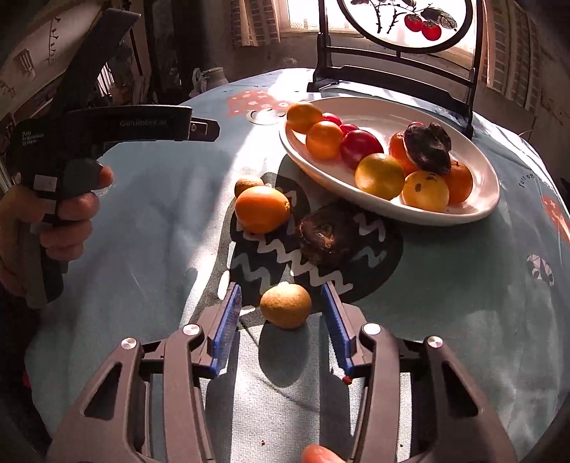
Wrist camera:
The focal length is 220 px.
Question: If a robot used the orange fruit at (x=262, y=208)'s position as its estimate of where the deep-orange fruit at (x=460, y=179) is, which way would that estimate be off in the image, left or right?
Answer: left

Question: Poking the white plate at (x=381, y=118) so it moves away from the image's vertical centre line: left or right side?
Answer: left

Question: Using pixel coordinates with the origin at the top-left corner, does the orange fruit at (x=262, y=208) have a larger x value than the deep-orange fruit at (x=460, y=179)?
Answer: no

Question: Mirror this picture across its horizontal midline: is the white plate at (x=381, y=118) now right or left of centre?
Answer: right

